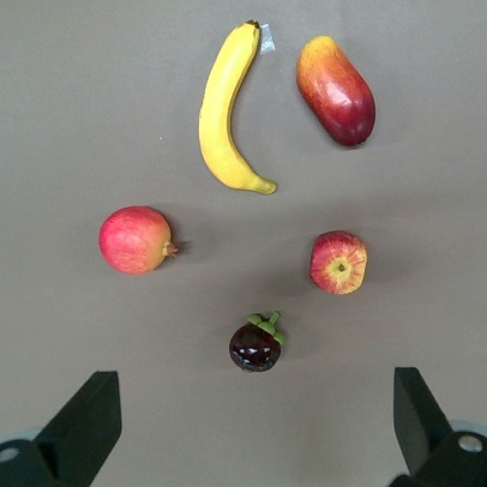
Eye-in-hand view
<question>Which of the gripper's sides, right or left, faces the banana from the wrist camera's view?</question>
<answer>left</answer>
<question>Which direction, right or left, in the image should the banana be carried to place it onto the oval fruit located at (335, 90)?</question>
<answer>right</answer>
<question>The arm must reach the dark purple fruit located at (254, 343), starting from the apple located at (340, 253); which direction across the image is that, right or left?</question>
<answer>left</answer>
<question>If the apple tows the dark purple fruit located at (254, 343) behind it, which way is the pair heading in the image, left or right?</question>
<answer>right</answer>
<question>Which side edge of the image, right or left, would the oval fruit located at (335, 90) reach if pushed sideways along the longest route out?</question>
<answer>left</answer>
